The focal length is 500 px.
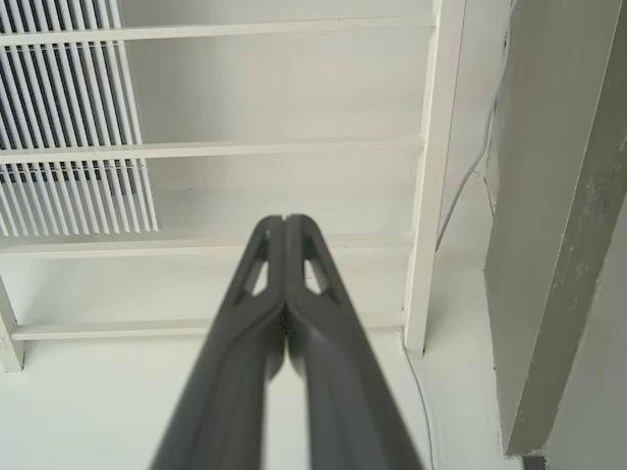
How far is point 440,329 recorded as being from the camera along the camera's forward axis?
109.7cm

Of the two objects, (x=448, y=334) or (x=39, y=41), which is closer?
(x=39, y=41)

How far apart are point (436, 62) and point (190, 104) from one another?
0.526 meters

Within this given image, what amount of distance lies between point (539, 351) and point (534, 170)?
0.313 metres

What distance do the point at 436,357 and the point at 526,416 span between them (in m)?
0.191

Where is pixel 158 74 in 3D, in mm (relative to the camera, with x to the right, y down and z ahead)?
(-321, -336, 995)

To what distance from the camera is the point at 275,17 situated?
952 millimetres

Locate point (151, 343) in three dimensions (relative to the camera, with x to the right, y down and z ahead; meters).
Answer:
(-0.343, 0.230, 1.062)

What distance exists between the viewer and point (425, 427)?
3.427ft

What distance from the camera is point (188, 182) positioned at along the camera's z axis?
1.113 m

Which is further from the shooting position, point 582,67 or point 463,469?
point 463,469

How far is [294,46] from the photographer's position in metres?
0.974

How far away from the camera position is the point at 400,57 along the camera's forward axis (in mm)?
1008

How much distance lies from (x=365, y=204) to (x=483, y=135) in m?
0.291

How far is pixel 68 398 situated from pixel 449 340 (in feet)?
2.630

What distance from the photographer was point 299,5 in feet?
3.088

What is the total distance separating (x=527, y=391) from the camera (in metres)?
0.960

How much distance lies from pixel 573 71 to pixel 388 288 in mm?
553

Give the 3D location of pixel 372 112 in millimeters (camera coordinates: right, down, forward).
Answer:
(129, -266, 1070)

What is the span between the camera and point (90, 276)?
106.5cm

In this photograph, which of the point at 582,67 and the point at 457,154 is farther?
the point at 457,154
